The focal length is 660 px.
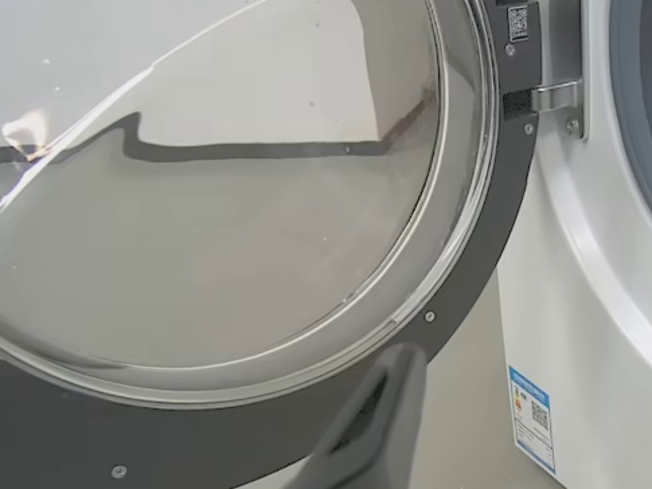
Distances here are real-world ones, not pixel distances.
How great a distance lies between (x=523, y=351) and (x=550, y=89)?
27.2 centimetres

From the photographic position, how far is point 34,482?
1.157 ft

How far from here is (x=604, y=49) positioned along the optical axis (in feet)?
1.448

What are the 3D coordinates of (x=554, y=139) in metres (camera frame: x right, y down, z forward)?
(0.175, -0.086, 0.503)

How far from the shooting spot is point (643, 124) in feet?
1.382

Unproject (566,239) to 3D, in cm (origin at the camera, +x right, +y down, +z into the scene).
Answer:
(18.8, -0.6, 50.7)

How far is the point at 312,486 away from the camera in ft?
0.267

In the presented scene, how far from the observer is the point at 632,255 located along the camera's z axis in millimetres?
465

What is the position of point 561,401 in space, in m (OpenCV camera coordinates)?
(0.217, 0.149, 0.592)

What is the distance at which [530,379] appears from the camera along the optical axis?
63.3 cm

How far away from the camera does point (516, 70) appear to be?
453mm

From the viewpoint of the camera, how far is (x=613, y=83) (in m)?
0.435

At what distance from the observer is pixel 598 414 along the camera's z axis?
53.8 cm
